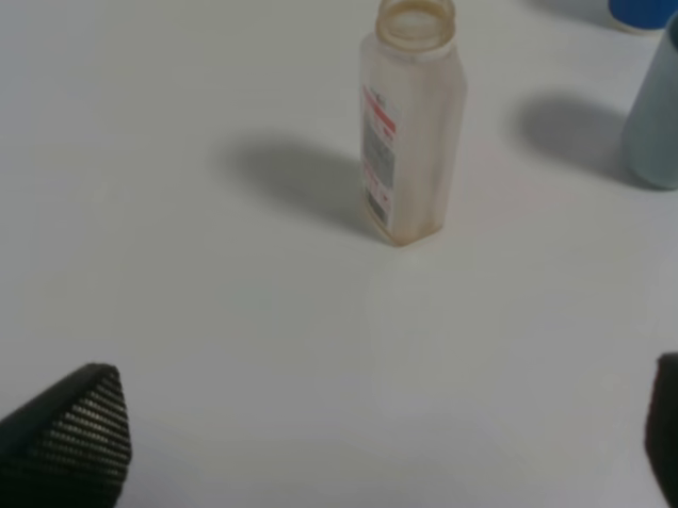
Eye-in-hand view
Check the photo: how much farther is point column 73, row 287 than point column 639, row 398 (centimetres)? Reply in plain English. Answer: Point column 73, row 287 is 5.1 cm farther back.
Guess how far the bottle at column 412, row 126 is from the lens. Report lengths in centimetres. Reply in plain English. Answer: The depth is 31.3 cm.
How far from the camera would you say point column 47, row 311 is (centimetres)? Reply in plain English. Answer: Roughly 36.6 cm.
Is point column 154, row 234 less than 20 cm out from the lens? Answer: no
